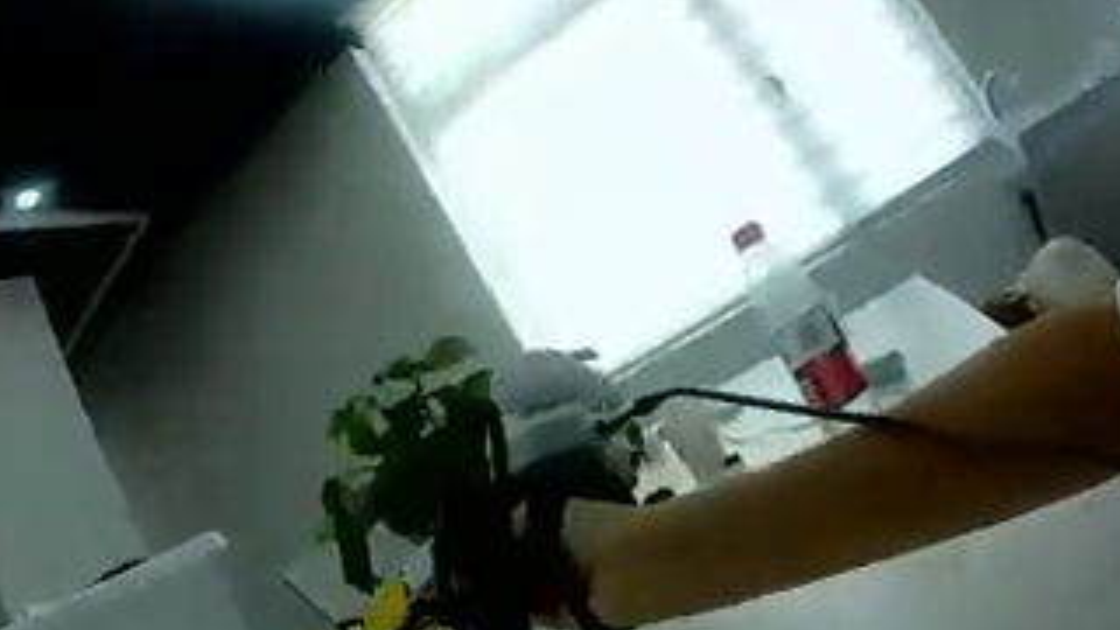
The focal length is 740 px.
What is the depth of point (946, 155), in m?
1.947
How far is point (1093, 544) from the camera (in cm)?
24.8
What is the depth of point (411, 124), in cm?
281.6
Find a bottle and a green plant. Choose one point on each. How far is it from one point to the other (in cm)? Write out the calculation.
Bottle: at (806, 327), depth ≈ 63.3 cm
Green plant: at (393, 428), depth ≈ 92.3 cm
Offset across the image ≈ 43.3 cm
Depth offset = 92.3 - 63.3 = 29.0 cm
Distance = √(offset across the image² + depth offset²) = √(43.3² + 29.0²) = 52.1 cm
